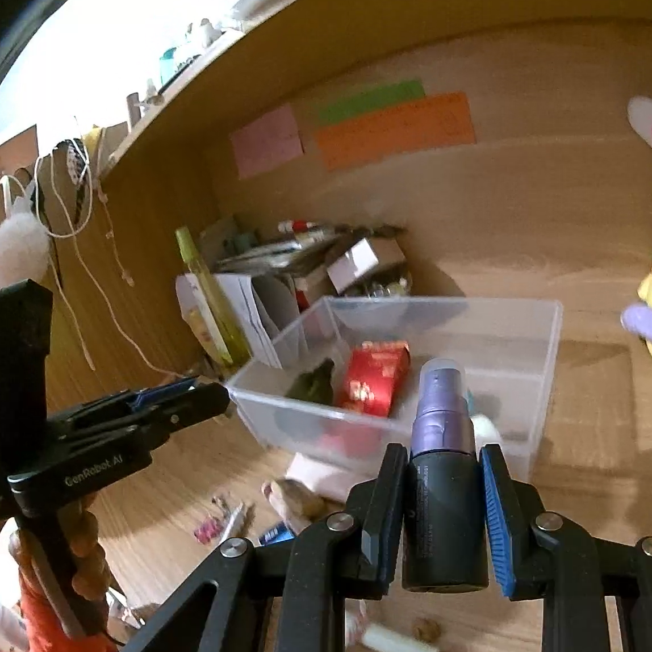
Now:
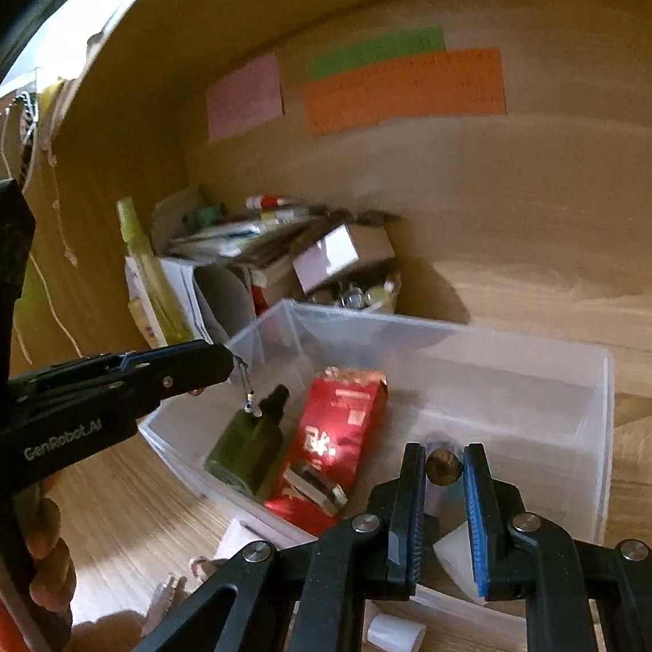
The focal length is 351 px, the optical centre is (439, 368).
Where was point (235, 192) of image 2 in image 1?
[267, 218]
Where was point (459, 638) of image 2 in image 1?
hidden
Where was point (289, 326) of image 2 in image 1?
[329, 319]
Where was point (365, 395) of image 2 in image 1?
[393, 356]
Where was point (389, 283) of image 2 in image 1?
[403, 280]
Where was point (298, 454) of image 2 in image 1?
[345, 401]
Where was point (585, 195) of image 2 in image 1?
[542, 195]
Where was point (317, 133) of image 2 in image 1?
[334, 168]
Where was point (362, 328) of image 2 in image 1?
[386, 314]
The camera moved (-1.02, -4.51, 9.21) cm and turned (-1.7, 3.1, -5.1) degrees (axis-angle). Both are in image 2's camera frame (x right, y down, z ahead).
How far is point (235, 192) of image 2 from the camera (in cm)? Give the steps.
Same point in image 1: (267, 218)
Lens distortion: too large to triangulate
Depth ≈ 36.3 cm
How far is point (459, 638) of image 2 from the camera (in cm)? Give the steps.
Same point in image 1: hidden, so can't triangulate
Depth ≈ 13.8 cm
